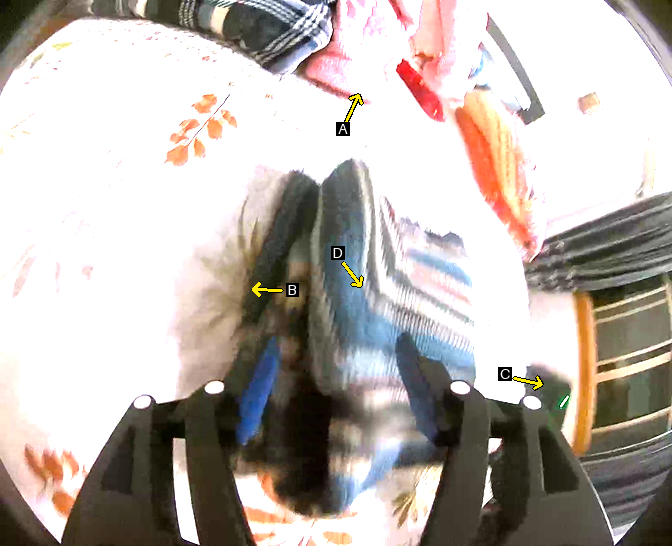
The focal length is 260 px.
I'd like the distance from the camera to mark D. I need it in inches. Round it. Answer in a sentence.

Mark D has a depth from the camera of 6 in.

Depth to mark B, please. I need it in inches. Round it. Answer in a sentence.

The estimated depth of mark B from the camera is 7 in.

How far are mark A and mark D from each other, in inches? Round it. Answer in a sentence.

The 3D distance between mark A and mark D comes to 13 in.

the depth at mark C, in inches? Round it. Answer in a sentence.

Measured from the camera, mark C is 8 in away.

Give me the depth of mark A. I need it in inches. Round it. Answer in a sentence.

Measured from the camera, mark A is 13 in away.

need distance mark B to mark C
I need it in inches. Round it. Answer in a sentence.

The actual distance between mark B and mark C is close to 13 in.

